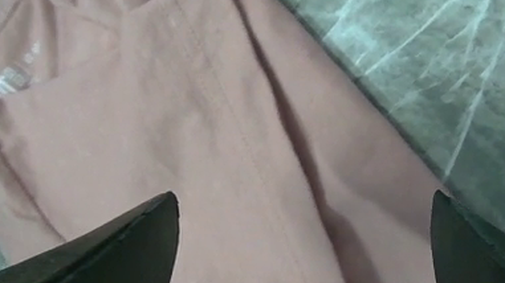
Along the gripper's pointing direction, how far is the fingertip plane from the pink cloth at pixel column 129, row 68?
0.076 metres
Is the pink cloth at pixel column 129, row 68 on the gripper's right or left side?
Left
